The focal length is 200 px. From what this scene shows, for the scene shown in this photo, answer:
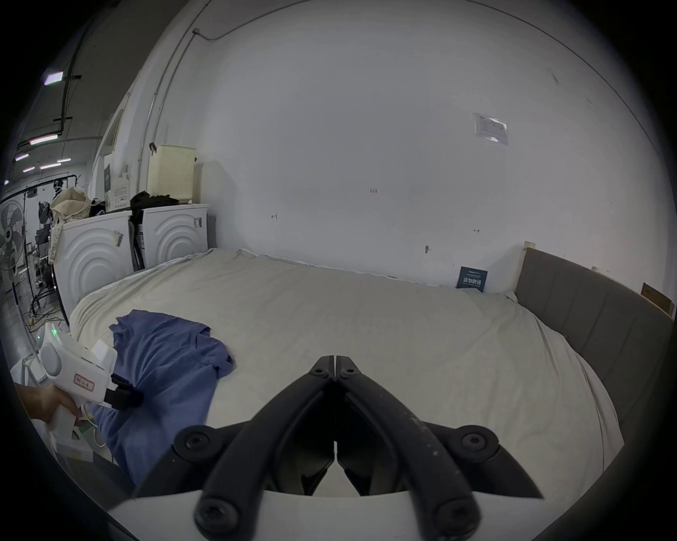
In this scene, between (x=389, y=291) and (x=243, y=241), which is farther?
(x=243, y=241)

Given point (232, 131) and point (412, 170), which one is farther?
point (232, 131)

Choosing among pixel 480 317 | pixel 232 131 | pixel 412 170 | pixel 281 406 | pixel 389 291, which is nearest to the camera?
pixel 281 406

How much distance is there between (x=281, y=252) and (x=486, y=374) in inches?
50.52

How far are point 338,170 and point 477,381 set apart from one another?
3.812ft

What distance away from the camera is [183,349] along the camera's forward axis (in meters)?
0.363

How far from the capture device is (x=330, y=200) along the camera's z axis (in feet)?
3.741

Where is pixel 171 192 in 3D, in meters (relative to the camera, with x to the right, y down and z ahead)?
(-1.318, -0.624, 1.138)

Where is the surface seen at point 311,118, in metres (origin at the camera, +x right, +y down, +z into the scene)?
(-0.171, -0.968, 1.025)

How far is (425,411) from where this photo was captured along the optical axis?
289 millimetres

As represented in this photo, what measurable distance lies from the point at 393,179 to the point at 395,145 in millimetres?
204

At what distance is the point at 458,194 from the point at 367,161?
54.0 centimetres

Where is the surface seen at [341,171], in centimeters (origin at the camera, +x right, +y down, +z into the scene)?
(1.6, -57.8, 107.4)

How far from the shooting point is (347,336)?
1.682 feet

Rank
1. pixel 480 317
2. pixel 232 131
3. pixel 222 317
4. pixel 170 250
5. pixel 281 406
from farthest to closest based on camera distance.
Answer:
pixel 232 131
pixel 170 250
pixel 480 317
pixel 222 317
pixel 281 406

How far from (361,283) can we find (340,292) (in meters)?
0.168

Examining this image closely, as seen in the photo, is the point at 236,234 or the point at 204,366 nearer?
the point at 204,366

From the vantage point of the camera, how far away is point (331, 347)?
0.463 m

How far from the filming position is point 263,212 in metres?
1.297

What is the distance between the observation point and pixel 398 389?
34.7 centimetres

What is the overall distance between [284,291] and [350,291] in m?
0.263

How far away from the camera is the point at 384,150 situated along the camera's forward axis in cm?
96.9

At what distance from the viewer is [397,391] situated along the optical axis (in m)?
0.341
